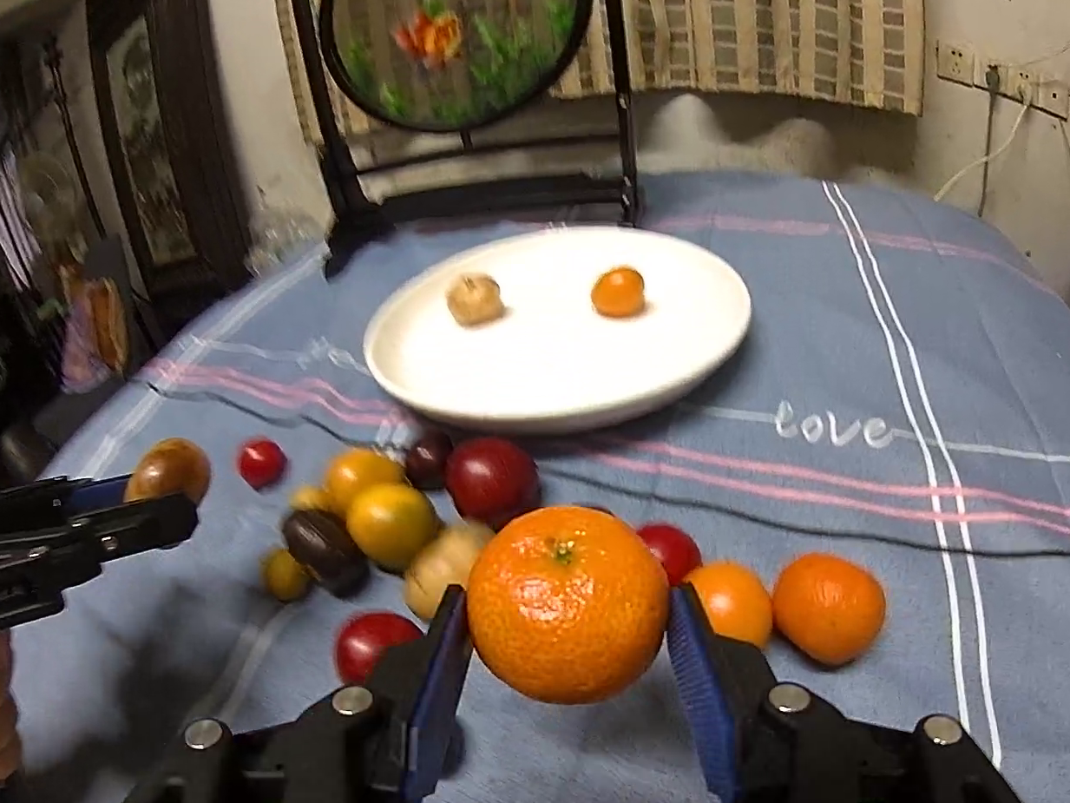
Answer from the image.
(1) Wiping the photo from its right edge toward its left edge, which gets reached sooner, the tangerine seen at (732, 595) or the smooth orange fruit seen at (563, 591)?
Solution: the tangerine
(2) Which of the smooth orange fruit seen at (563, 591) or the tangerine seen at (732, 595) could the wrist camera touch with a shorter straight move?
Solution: the smooth orange fruit
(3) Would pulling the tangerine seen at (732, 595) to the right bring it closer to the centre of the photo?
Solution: no
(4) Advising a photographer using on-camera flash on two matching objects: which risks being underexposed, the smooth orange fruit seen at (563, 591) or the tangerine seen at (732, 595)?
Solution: the tangerine
